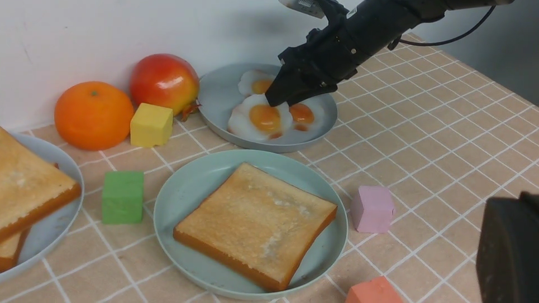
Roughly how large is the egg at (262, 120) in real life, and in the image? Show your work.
Actual span ~ 7.5 cm
Edge pixels: (233, 109), (288, 130)
Span in the image = sqrt((288 - 233)**2 + (130 - 109)**2) = 59 px
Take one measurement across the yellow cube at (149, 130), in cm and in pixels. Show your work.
Actual span ~ 4.8 cm
Edge pixels: (147, 147), (154, 105)
Span in the image = sqrt((154 - 147)**2 + (147 - 105)**2) = 43 px
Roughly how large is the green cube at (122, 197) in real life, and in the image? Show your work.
Actual span ~ 4.9 cm
Edge pixels: (122, 171), (122, 223)
Span in the image = 223 - 171 = 52 px
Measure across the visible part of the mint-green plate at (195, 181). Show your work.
Actual span ~ 19.1 cm
Edge pixels: (154, 224), (347, 224)
Span in the image = 347 - 154 = 193 px
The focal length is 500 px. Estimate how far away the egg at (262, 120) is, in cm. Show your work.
Depth = focal length * actual span / span in the image = 500 * 7.5 / 59 = 63.6 cm
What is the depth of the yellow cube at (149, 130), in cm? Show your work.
Depth = focal length * actual span / span in the image = 500 * 4.8 / 43 = 55.8 cm
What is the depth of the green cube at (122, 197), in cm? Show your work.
Depth = focal length * actual span / span in the image = 500 * 4.9 / 52 = 47.1 cm
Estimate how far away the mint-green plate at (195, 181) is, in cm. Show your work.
Depth = focal length * actual span / span in the image = 500 * 19.1 / 193 = 49.5 cm
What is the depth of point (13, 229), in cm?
41.5
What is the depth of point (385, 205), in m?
0.55
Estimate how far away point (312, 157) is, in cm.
65.7
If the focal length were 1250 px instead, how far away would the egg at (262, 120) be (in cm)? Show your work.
Depth = focal length * actual span / span in the image = 1250 * 7.5 / 59 = 158.9 cm
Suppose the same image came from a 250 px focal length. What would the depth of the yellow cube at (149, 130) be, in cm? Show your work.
Depth = focal length * actual span / span in the image = 250 * 4.8 / 43 = 27.9 cm
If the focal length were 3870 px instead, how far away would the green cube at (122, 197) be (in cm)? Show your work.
Depth = focal length * actual span / span in the image = 3870 * 4.9 / 52 = 364.7 cm
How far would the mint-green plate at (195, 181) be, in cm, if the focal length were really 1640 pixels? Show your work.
Depth = focal length * actual span / span in the image = 1640 * 19.1 / 193 = 162.3 cm
